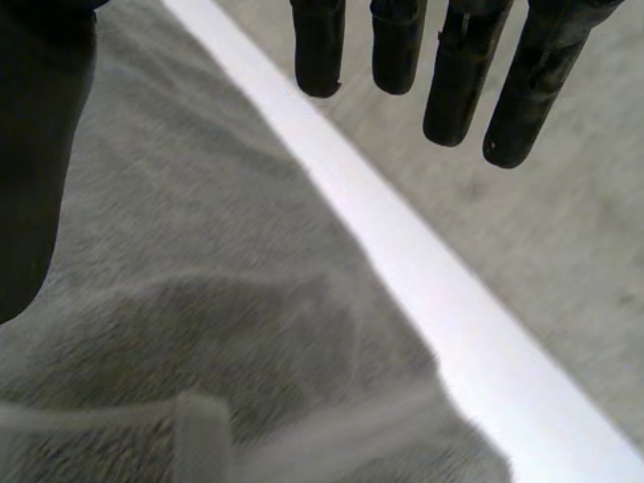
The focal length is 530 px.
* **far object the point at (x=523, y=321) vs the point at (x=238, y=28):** the point at (x=238, y=28)
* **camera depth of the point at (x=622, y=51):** 55cm
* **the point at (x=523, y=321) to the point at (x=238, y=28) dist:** 54cm
